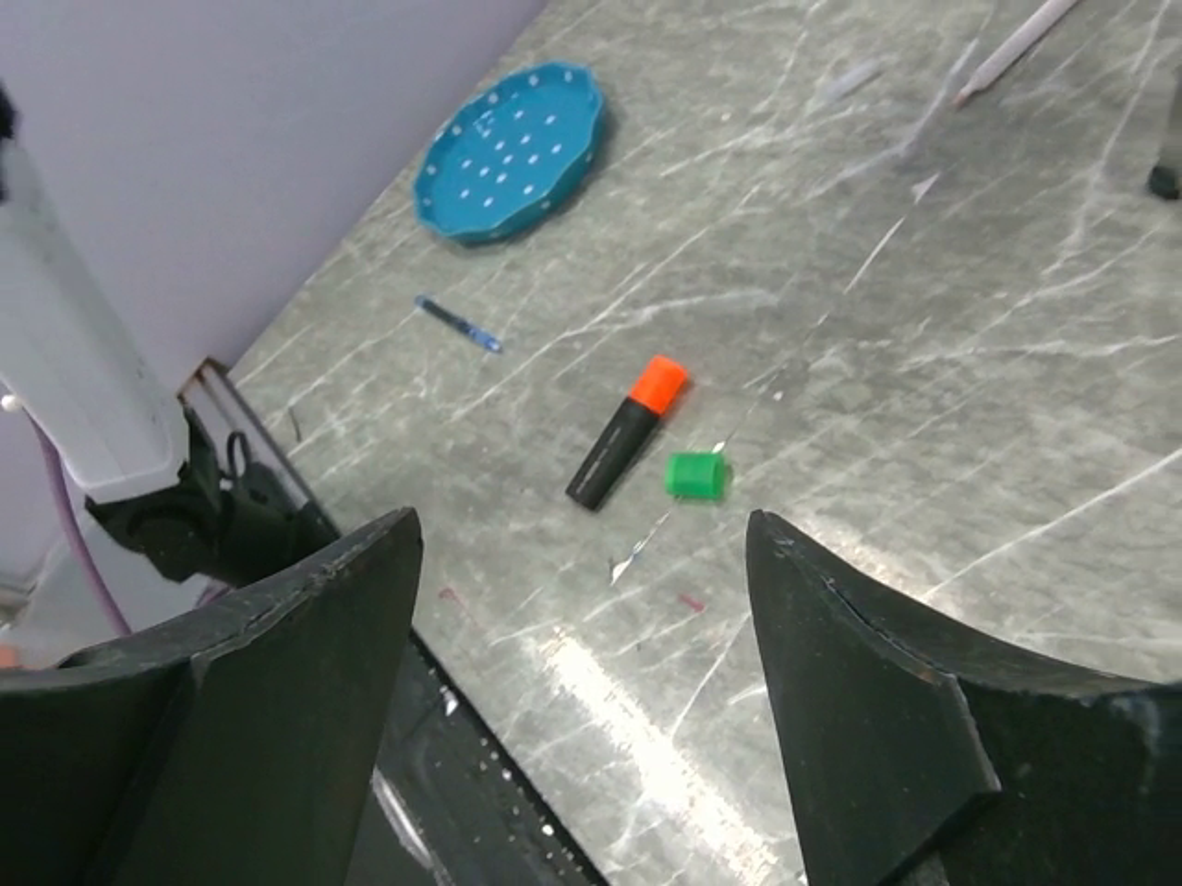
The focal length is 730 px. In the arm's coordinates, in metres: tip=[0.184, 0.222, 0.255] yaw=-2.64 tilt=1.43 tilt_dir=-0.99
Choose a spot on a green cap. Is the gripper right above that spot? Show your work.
Green cap: pixel (695, 475)
Spot straight below the gripper: (843, 719)
Gap right in the image ≈ -0.059 m
Gap up in the image ≈ 0.132 m
Image right, in the arm's axes = (cos(yaw), sin(yaw)) = (cos(-2.64), sin(-2.64)) = (-0.877, -0.481)
Image up, in the arm's axes = (-sin(yaw), cos(yaw)) = (0.481, -0.877)
Move = gap right × image right + gap up × image up = -0.059 × (-0.877, -0.481) + 0.132 × (0.481, -0.877) = (0.115, -0.087) m
New position = tip + move = (0.184, 0.222) + (0.115, -0.087) = (0.299, 0.135) m
Distance to move = √(0.115² + (-0.087)²) = 0.144 m
Lined up (within 0.02 m)? 0.144 ≥ 0.02, so no
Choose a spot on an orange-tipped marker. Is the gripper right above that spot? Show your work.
Orange-tipped marker: pixel (634, 423)
Spot straight below the gripper: (843, 719)
Gap right in the image ≈ -0.095 m
Gap up in the image ≈ 0.176 m
Image right, in the arm's axes = (cos(yaw), sin(yaw)) = (cos(-2.64), sin(-2.64)) = (-0.877, -0.481)
Image up, in the arm's axes = (-sin(yaw), cos(yaw)) = (0.481, -0.877)
Move = gap right × image right + gap up × image up = -0.095 × (-0.877, -0.481) + 0.176 × (0.481, -0.877) = (0.168, -0.109) m
New position = tip + move = (0.184, 0.222) + (0.168, -0.109) = (0.352, 0.113) m
Distance to move = √(0.168² + (-0.109)²) = 0.200 m
Lined up (within 0.02 m)? 0.200 ≥ 0.02, so no
